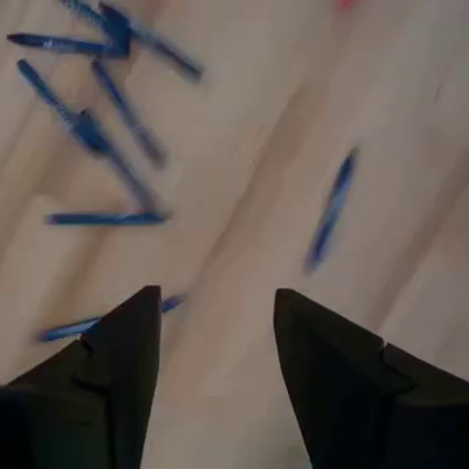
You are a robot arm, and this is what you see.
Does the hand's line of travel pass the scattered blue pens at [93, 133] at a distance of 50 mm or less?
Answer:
no
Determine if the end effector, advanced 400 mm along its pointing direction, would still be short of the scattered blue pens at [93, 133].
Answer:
no
